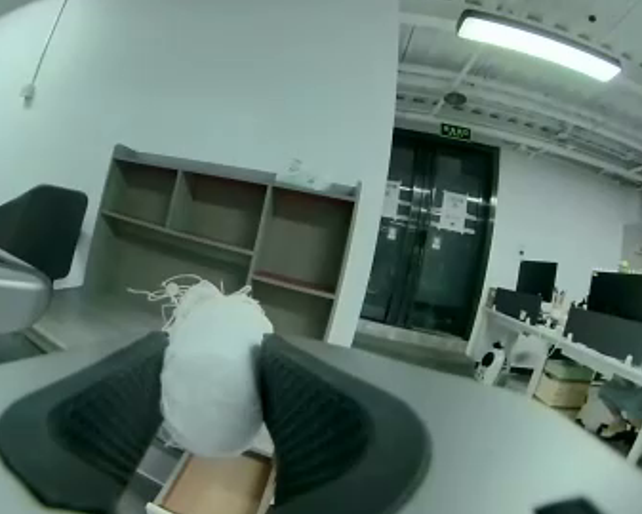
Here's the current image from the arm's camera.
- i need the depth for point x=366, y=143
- 0.93m.
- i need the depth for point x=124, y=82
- 0.91m.
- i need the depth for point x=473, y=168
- 3.55m.
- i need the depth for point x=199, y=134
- 0.92m.
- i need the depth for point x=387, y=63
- 0.91m.
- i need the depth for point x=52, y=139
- 0.93m.
